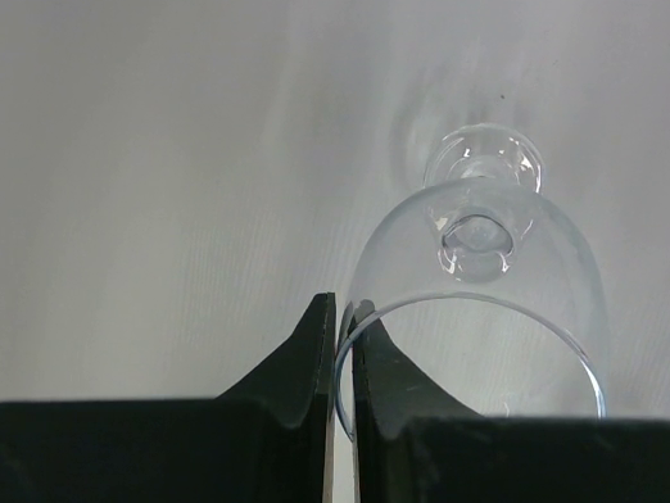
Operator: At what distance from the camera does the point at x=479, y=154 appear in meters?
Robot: 0.335
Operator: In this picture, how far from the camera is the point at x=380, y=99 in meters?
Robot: 0.332
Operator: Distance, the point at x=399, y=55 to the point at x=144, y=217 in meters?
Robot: 0.208
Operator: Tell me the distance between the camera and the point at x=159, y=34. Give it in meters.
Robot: 0.334
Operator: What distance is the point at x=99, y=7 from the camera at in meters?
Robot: 0.334
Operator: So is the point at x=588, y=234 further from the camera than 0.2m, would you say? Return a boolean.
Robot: True
